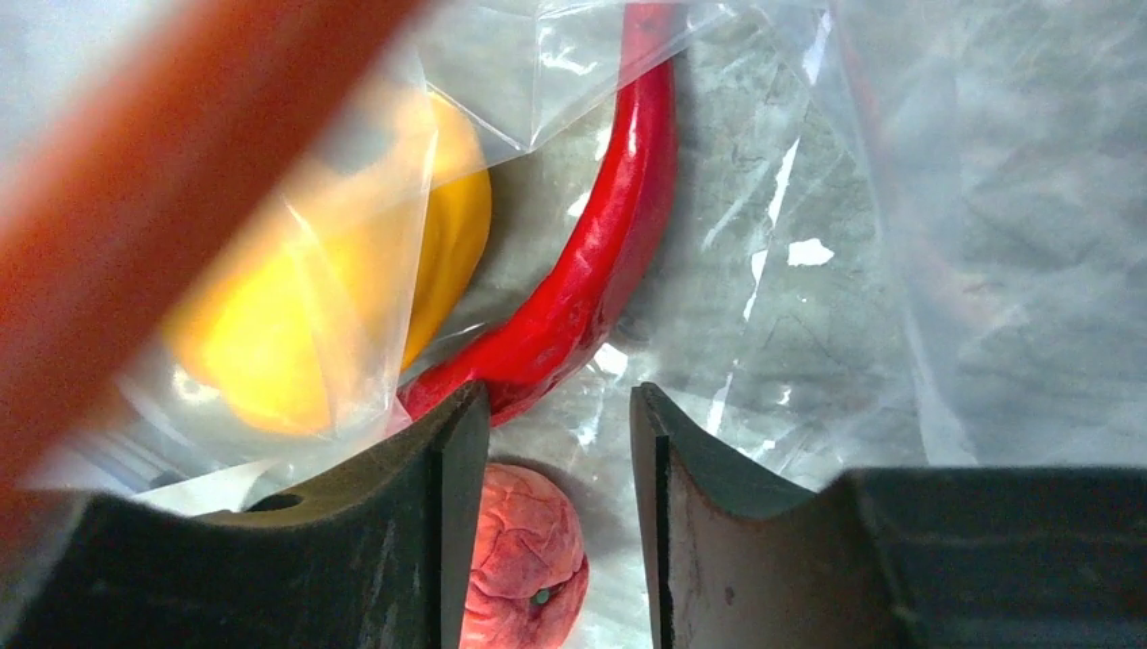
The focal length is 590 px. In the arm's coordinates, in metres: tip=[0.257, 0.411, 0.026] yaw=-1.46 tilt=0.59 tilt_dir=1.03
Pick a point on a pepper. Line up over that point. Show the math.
Pepper: pixel (539, 348)
Spot straight below the gripper: (561, 395)
Gap right in the picture ≈ -0.002 m
Gap up in the picture ≈ 0.017 m
Picture right, in the arm's axes = (cos(yaw), sin(yaw)) = (cos(-1.46), sin(-1.46)) = (0.111, -0.994)
Picture up, in the arm's axes = (-sin(yaw), cos(yaw)) = (0.994, 0.111)
Move = gap right × picture right + gap up × picture up = -0.002 × (0.111, -0.994) + 0.017 × (0.994, 0.111) = (0.017, 0.004) m
New position = tip + move = (0.257, 0.411) + (0.017, 0.004) = (0.274, 0.415) m
Length of the move = √(0.017² + 0.004²) = 0.017 m
Lined up already (within 0.02 m)? 0.017 < 0.02, so yes
